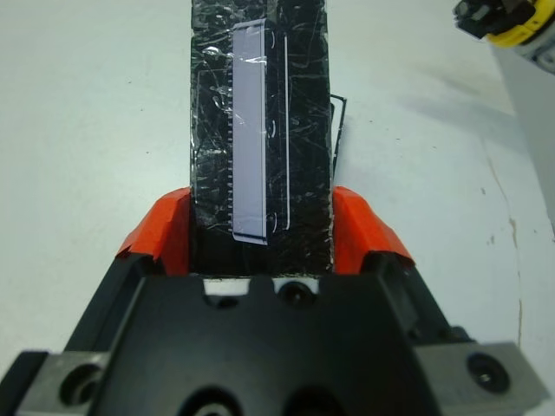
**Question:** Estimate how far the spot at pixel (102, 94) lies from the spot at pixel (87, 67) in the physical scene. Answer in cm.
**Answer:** About 3.7 cm.

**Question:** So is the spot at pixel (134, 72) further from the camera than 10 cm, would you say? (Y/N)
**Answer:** Y.

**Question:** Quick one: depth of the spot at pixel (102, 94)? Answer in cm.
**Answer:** About 21.1 cm.

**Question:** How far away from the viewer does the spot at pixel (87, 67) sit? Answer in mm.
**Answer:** About 221 mm.

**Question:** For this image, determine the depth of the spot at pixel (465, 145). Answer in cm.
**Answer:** About 26.8 cm.

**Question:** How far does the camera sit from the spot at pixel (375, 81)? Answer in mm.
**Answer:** About 289 mm.

